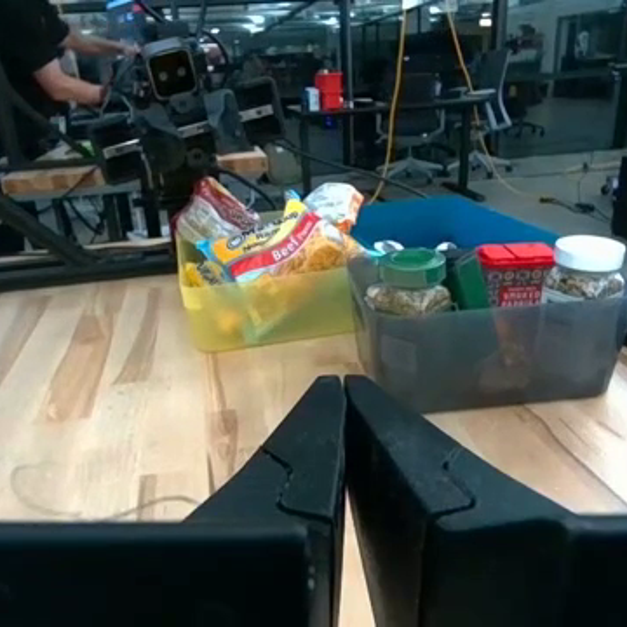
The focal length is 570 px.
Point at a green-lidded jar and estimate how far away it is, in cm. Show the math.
Pixel: (408, 293)
Edge pixels: (368, 290), (445, 277)
Apparent span = √((445 - 368)² + (290 - 277)²) = 78 px
True span ≈ 5.4 cm
Distance from the camera = focal length × true span / apparent span = 570 × 5.4 / 78 = 39.5 cm
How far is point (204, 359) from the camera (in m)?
0.51
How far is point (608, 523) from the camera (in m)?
0.04
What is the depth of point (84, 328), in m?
0.60
